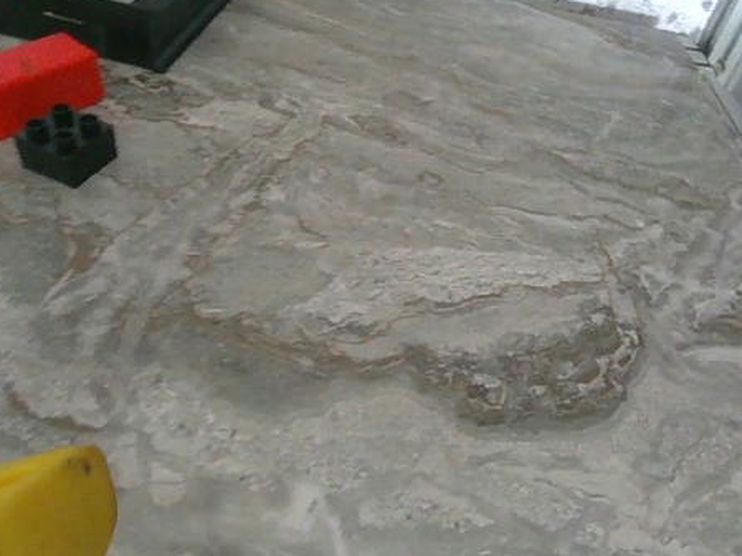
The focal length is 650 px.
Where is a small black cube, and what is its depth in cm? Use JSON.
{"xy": [63, 146], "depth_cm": 30.0}
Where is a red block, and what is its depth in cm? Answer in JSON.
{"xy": [12, 86], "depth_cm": 31.3}
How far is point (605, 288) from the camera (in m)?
0.328
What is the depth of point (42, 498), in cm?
7.9
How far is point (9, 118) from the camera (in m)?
0.319
